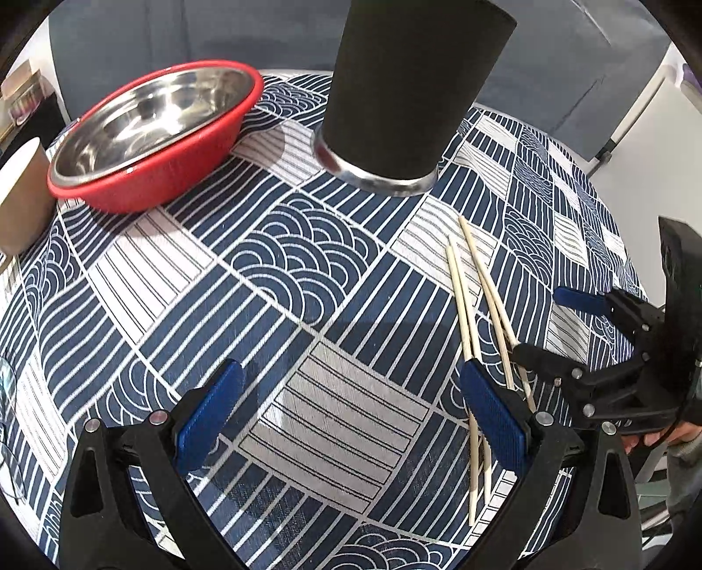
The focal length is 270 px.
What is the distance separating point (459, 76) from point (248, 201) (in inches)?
6.24

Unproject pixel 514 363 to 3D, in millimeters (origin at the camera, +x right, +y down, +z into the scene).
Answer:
(117, 55, 160)

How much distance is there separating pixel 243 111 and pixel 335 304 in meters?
0.13

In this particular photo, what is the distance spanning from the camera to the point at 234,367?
101 mm

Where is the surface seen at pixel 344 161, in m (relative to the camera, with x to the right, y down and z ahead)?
(-0.004, -0.095, 0.191)

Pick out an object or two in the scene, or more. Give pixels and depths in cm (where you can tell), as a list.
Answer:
- brown paper cup (22, 197)
- blue-and-white patterned tablecloth (285, 272): 15.3 cm

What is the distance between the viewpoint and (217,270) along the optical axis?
0.14 m

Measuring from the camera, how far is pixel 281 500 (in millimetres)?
99

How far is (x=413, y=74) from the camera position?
11.7cm

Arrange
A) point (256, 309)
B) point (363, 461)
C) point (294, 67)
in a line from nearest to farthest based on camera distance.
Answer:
1. point (363, 461)
2. point (256, 309)
3. point (294, 67)

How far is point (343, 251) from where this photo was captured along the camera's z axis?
16.7 cm

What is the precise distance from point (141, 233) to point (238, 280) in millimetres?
86

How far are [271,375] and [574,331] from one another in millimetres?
262

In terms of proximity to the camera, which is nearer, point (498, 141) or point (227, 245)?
point (227, 245)

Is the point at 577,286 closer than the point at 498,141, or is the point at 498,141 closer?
the point at 577,286

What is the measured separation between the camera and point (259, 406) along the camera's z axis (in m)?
0.12

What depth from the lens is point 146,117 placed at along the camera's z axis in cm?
15.3

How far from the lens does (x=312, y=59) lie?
10.33 inches
